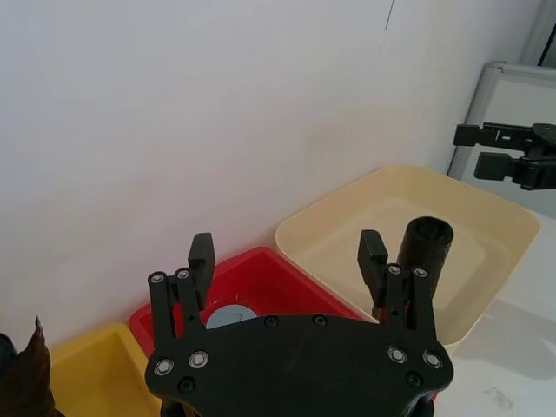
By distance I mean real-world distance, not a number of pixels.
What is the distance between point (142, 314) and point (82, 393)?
0.090m

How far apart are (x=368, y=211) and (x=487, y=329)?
10.13 inches

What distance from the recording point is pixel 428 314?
0.423 feet

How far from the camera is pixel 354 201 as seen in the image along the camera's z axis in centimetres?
57.4

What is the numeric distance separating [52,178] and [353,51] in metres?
0.366

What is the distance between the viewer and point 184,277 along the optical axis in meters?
0.147

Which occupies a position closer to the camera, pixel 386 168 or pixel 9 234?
pixel 9 234

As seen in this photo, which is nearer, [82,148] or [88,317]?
[82,148]

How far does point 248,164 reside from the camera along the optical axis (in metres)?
0.390

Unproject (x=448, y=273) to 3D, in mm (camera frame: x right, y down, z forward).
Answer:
(252, 90, 505)

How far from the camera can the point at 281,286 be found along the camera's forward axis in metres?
0.415

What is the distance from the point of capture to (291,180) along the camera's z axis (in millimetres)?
456

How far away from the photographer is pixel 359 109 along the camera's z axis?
0.496m

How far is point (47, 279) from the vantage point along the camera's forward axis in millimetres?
286

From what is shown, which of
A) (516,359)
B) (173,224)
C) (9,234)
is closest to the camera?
(9,234)

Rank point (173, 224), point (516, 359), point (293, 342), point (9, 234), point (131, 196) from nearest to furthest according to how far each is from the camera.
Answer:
1. point (293, 342)
2. point (9, 234)
3. point (131, 196)
4. point (173, 224)
5. point (516, 359)

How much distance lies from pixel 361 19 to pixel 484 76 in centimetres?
50.3

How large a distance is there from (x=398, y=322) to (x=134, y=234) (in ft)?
0.886

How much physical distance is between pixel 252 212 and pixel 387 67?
296 millimetres

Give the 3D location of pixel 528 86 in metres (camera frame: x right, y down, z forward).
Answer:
(0.528, -0.266, 0.715)

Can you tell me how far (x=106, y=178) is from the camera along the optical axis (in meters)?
0.284

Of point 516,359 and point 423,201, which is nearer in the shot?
point 516,359

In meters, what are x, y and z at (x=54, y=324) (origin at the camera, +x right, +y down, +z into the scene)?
(-0.203, 0.101, 0.307)
